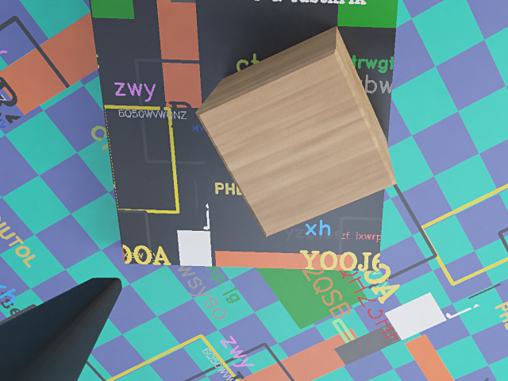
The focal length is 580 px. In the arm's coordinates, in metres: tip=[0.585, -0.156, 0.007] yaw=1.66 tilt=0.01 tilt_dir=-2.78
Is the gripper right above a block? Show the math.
Block: pixel (298, 133)
Going straight down, the gripper lands at: (333, 162)
Gap right in the image: about -0.012 m
Gap up in the image: about 0.011 m
Image right, in the arm's axes = (cos(yaw), sin(yaw)) = (cos(1.66), sin(1.66)) = (-0.089, 0.996)
Image up, in the arm's axes = (-sin(yaw), cos(yaw)) = (-0.996, -0.089)
Move = gap right * image right + gap up * image up = -0.012 * (-0.089, 0.996) + 0.011 * (-0.996, -0.089) = (-0.010, -0.013) m
New position = tip + move = (0.585, -0.156) + (-0.010, -0.013) = (0.575, -0.169) m
Distance to move = sqrt((-0.010)^2 + (-0.013)^2) = 0.016 m
Lined up (within 0.02 m)? 0.016 < 0.02, so yes
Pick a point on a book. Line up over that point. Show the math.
Book: pixel (176, 152)
Going straight down, the gripper lands at: (333, 162)
Gap right in the image: about -0.069 m
Gap up in the image: about -0.016 m
Image right, in the arm's axes = (cos(yaw), sin(yaw)) = (cos(1.66), sin(1.66)) = (-0.089, 0.996)
Image up, in the arm's axes = (-sin(yaw), cos(yaw)) = (-0.996, -0.089)
Move = gap right * image right + gap up * image up = -0.069 * (-0.089, 0.996) + (-0.016) * (-0.996, -0.089) = (0.022, -0.067) m
New position = tip + move = (0.585, -0.156) + (0.022, -0.067) = (0.607, -0.223) m
Distance to move = sqrt(0.022^2 + (-0.067)^2) = 0.071 m
Lined up already (within 0.02 m)? 0.071 >= 0.02, so no
